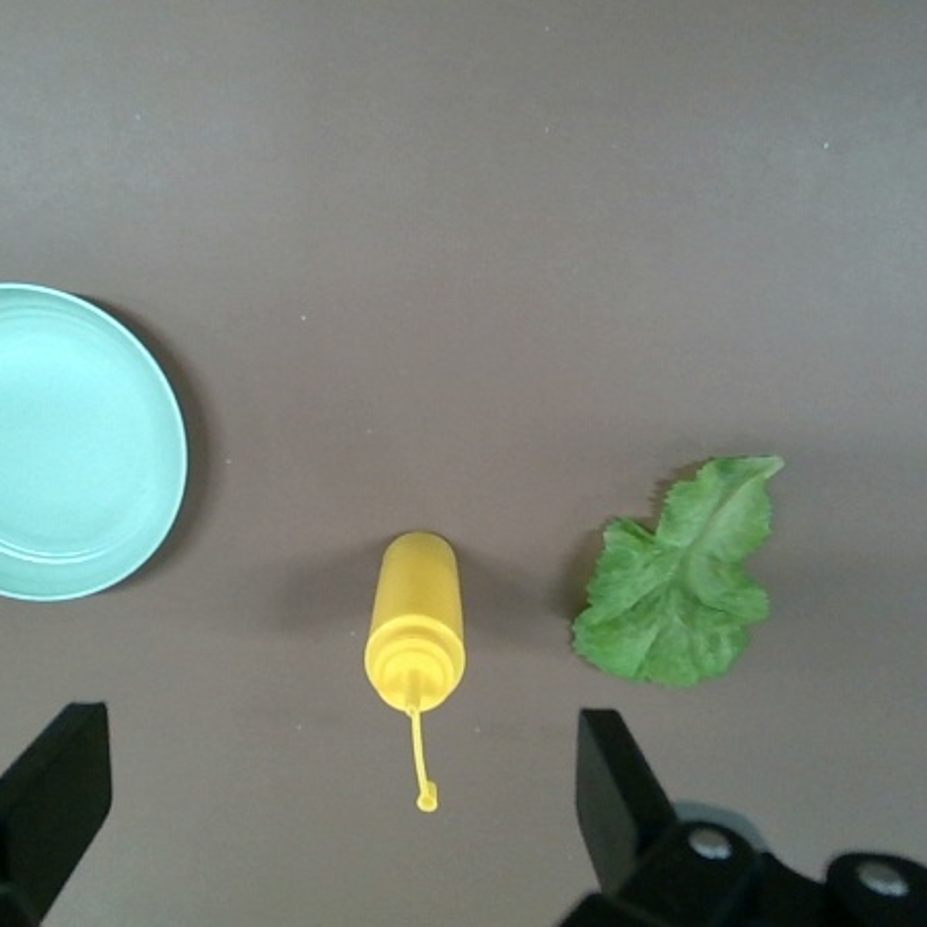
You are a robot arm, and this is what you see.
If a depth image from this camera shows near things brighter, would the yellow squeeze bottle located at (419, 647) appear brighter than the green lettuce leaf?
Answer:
yes
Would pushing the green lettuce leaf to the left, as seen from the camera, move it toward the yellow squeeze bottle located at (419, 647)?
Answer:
yes
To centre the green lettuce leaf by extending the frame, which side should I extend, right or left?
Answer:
right
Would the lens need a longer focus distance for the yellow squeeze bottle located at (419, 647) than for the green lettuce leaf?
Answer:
no
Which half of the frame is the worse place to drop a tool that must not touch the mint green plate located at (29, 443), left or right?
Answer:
left
